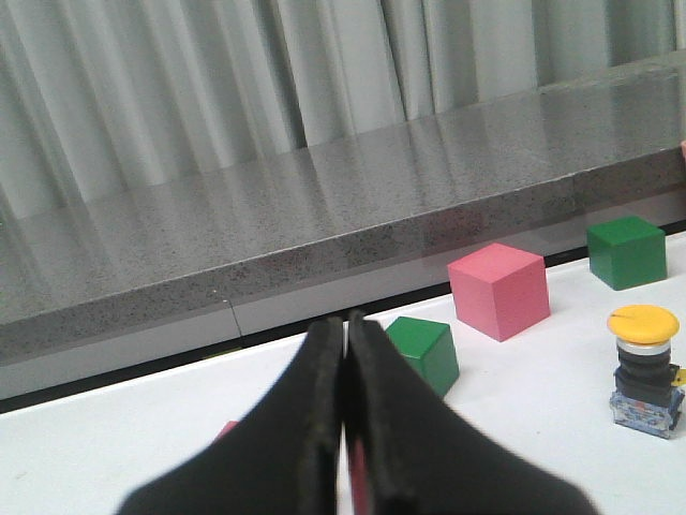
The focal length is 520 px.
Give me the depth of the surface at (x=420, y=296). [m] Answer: 0.580 meters
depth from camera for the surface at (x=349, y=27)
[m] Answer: 1.079 meters
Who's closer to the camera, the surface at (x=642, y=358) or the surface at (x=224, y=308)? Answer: the surface at (x=642, y=358)
